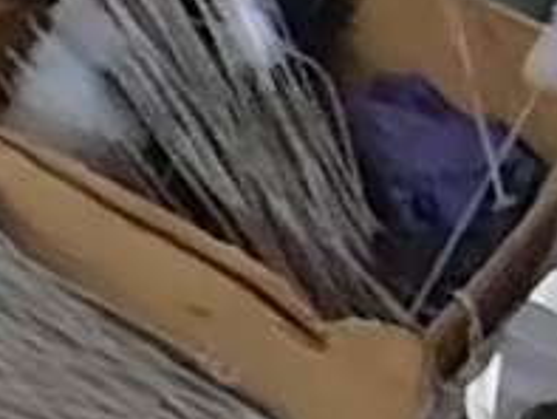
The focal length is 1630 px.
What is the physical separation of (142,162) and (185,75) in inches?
1.64

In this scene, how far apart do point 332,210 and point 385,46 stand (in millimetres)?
107

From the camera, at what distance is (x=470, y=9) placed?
2.335ft

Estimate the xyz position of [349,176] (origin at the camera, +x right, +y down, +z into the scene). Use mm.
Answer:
(30, -14, 693)

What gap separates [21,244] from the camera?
669 mm

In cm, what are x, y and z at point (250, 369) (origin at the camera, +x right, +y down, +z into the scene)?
(-1.1, 6.1, 63.0)

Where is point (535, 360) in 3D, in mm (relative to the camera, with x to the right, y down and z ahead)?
(73, 43, 464)

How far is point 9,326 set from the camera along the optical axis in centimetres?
63.8

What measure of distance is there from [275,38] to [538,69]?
112mm

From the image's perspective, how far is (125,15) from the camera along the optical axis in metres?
0.695

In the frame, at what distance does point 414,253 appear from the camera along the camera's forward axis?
681 mm

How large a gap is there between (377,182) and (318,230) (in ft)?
0.135

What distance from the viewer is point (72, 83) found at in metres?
0.711

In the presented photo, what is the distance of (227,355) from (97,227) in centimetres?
7.1

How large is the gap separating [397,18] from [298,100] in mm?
75

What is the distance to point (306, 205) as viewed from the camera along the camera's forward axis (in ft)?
2.230

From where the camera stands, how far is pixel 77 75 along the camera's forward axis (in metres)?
0.707

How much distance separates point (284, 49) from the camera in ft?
2.273
